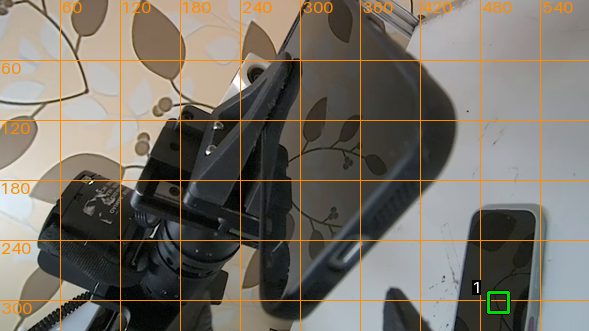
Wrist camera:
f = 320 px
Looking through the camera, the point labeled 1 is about 29.1 cm away.
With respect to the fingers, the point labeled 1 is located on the right.
